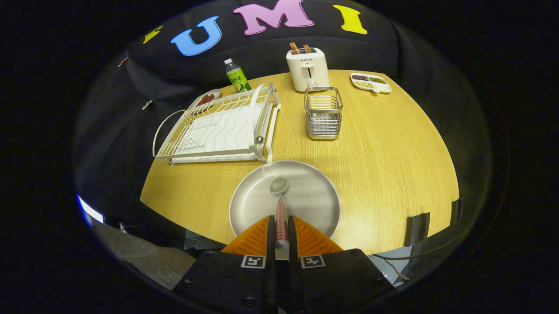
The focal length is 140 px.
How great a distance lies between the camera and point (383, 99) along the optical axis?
0.317m

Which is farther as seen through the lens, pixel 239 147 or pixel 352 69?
pixel 352 69

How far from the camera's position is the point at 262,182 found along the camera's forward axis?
0.266 m

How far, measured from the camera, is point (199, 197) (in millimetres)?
295

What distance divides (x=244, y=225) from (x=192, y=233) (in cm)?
130.8

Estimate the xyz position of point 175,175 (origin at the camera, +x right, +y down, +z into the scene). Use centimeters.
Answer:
(-34.8, 4.9, 36.5)

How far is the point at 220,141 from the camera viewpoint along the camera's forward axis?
14.47 inches

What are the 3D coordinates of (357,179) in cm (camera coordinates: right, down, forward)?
(13.2, 3.3, 22.7)

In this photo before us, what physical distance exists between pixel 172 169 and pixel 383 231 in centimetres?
59.5

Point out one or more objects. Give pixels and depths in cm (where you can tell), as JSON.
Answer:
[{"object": "wire basket", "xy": [323, 113]}, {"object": "white toaster", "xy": [307, 69], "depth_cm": 31.7}, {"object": "green-labelled bottle", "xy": [236, 75], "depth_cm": 39.6}, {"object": "spoon", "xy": [279, 186], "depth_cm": 24.7}, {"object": "divided snack tray", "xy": [370, 82], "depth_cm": 35.1}, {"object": "white dish rack", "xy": [218, 128], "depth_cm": 40.1}]

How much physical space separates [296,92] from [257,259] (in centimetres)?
49.2

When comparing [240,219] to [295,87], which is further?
[295,87]

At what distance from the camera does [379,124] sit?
0.275m

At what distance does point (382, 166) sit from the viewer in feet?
0.730

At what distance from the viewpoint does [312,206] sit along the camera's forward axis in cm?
22.1

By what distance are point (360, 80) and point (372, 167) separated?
389mm

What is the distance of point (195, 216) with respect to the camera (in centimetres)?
26.9

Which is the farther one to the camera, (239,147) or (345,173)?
(239,147)
